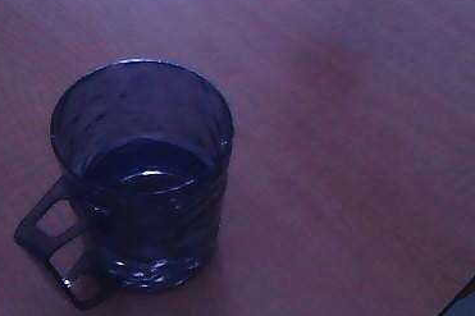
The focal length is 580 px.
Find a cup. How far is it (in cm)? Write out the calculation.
Pixel: (140, 128)
Edges: (94, 305), (171, 62)
Size in the image = sqrt((171 - 94)**2 + (305 - 62)**2) = 255 px
True size ~ 13.0 cm
Depth = focal length * true size / size in the image = 580 * 13.0 / 255 = 29.6 cm
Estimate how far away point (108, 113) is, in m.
0.287
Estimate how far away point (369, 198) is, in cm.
35.6
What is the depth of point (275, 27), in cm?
44.3
